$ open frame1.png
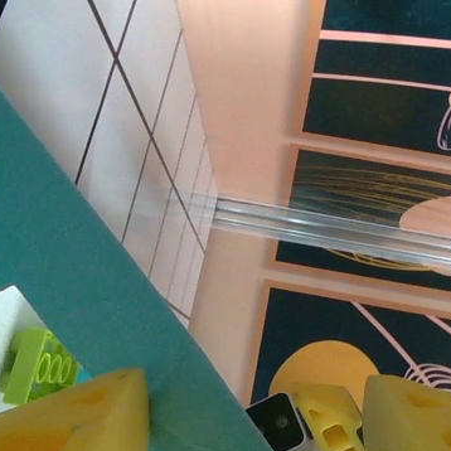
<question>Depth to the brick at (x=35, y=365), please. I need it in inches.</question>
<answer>approx. 8.5 inches</answer>
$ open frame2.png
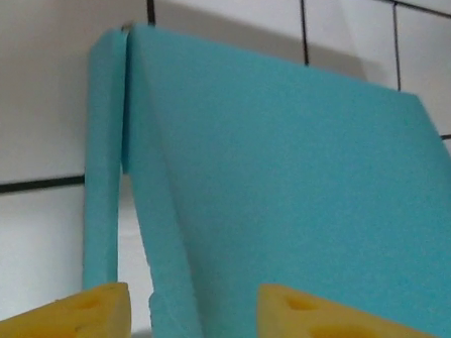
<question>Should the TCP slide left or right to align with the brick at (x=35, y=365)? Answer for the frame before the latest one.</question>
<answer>left</answer>
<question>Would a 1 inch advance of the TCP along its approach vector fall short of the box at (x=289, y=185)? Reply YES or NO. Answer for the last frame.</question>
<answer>YES</answer>
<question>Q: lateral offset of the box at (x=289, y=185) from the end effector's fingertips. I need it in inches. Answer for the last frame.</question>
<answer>right 1.4 inches</answer>
